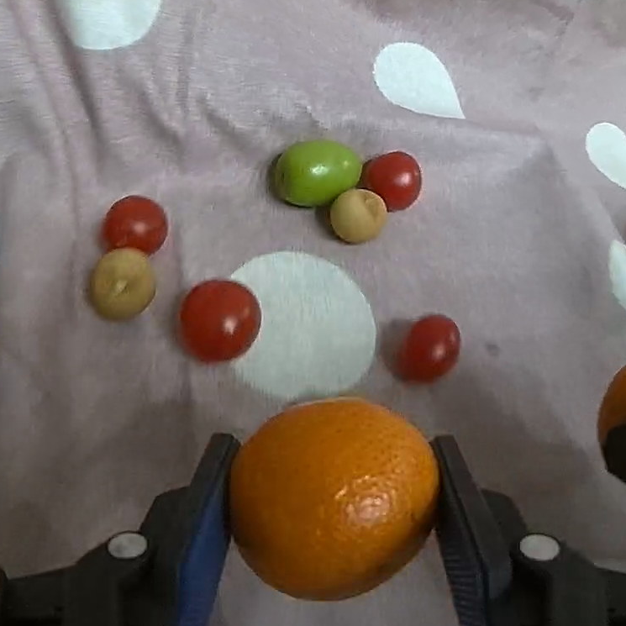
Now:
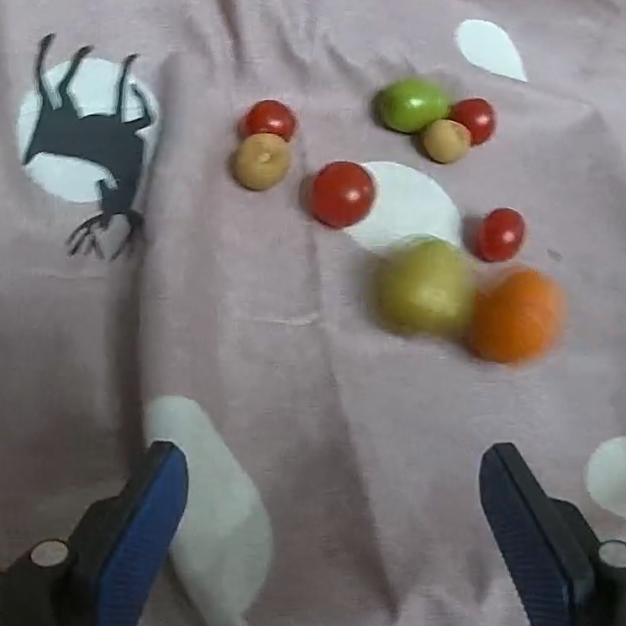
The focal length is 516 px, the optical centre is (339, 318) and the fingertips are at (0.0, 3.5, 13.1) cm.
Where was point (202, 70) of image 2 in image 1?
[44, 174]
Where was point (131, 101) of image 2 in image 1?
out of view
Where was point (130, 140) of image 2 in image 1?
out of view
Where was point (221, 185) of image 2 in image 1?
[76, 320]
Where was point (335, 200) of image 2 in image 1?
[209, 333]
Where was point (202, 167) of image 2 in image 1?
[50, 303]
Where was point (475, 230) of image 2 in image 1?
[395, 341]
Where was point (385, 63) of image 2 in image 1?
[279, 121]
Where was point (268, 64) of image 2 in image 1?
[133, 142]
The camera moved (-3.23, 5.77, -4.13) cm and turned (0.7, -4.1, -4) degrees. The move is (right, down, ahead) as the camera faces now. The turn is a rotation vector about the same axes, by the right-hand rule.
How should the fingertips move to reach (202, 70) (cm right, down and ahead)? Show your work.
Same point in image 1: (44, 174)
Lens distortion: too large to triangulate
Depth ≈ 21.8 cm
Right of the camera ≈ -6.5 cm
Down from the camera ≈ -11.8 cm
Offset = (right, down, depth) - fingertips = (-6.5, -11.8, 21.8) - (0.0, 3.5, 13.1) = (-6.5, -15.3, 8.7) cm
Between the fingers? no
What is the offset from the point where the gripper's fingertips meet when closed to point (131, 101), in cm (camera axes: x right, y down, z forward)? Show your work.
Same point in image 1: out of view, so can't triangulate
Depth ≈ 21.1 cm
Right of the camera ≈ -9.7 cm
Down from the camera ≈ -10.1 cm
Offset = (right, down, depth) - fingertips = (-9.7, -10.1, 21.1) - (0.0, 3.5, 13.1) = (-9.7, -13.6, 8.0) cm
Between the fingers? no
